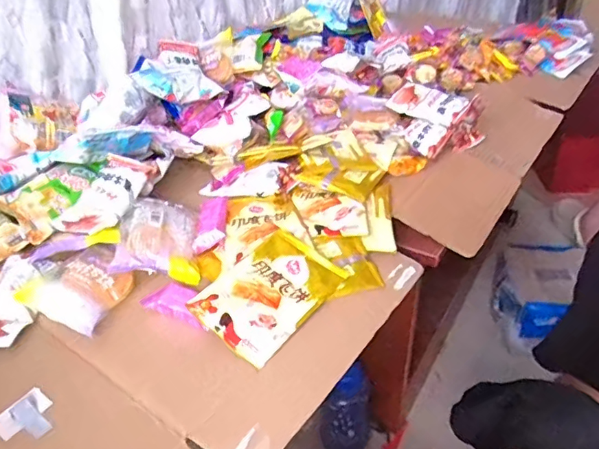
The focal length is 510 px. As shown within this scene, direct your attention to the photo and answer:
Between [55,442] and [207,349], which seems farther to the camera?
[207,349]

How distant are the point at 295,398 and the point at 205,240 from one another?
0.759 feet

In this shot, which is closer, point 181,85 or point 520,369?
point 181,85

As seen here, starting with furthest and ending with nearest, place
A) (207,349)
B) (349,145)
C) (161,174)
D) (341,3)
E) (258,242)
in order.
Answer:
(341,3), (349,145), (161,174), (258,242), (207,349)

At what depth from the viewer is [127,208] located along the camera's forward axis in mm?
642

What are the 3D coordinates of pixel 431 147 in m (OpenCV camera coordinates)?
(0.198, -0.115, 0.772)

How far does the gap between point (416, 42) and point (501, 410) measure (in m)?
0.835

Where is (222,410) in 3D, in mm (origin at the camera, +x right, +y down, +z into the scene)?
(-70, 170, 465)

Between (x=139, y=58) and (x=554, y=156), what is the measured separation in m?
1.249

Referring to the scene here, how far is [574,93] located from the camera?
1.014 m

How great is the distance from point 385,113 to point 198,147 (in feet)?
0.988

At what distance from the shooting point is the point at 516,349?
3.396 feet

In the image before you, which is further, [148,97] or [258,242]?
[148,97]

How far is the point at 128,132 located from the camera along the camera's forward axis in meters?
0.682

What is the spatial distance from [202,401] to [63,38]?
60.2 centimetres

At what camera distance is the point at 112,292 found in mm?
555

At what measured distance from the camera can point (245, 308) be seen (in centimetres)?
53.3

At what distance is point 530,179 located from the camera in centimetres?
148.2

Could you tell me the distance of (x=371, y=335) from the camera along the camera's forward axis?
537 millimetres

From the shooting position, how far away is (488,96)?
3.388ft

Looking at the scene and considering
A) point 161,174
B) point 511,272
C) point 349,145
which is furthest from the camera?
point 511,272

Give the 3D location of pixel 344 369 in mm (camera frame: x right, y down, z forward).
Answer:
(44, 143, 504)

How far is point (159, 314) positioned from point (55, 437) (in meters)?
0.146
